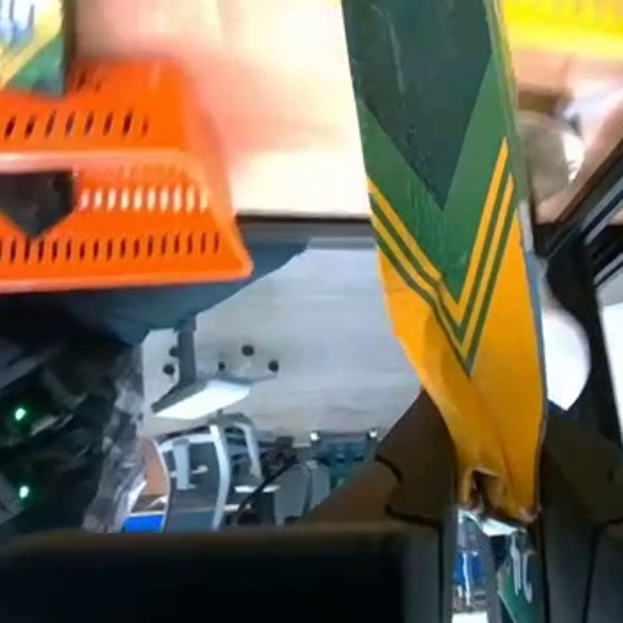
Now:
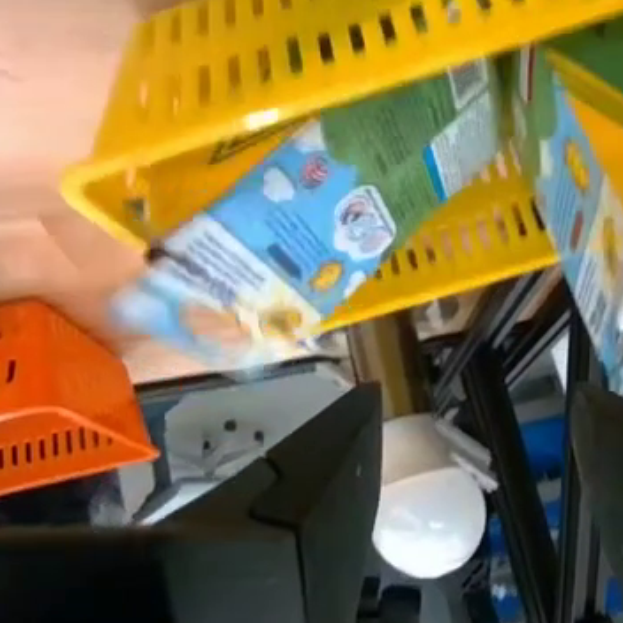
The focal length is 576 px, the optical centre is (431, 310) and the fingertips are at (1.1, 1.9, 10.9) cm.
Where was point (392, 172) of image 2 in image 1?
out of view
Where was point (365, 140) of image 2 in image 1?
out of view
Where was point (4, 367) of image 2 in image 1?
[139, 112]
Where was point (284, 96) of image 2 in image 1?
out of view
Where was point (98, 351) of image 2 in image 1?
[215, 145]
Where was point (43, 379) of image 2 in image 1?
[179, 131]
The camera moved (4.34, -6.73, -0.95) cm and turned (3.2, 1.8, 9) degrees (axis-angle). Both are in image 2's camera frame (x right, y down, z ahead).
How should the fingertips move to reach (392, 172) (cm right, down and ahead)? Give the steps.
In image 1: out of view, so can't triangulate
Depth by eye ≈ 16.4 cm
Right of the camera = (x − centre x) × depth / focal length = (392 − 431) × 16.4 / 576 = -1.1 cm
Down from the camera = (y − centre y) × depth / focal length = (172 − 310) × 16.4 / 576 = -3.9 cm
Offset = (right, down, depth) − fingertips = (-1.1, -3.9, 16.4) − (1.1, 1.9, 10.9) = (-2.2, -5.8, 5.5) cm
Between the fingers? no
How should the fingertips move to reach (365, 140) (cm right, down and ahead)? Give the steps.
In image 1: out of view, so can't triangulate
Depth by eye ≈ 15.1 cm
Right of the camera = (x − centre x) × depth / focal length = (365 − 431) × 15.1 / 576 = -1.7 cm
Down from the camera = (y − centre y) × depth / focal length = (140 − 310) × 15.1 / 576 = -4.5 cm
Offset = (right, down, depth) − fingertips = (-1.7, -4.5, 15.1) − (1.1, 1.9, 10.9) = (-2.8, -6.4, 4.2) cm
Between the fingers? no
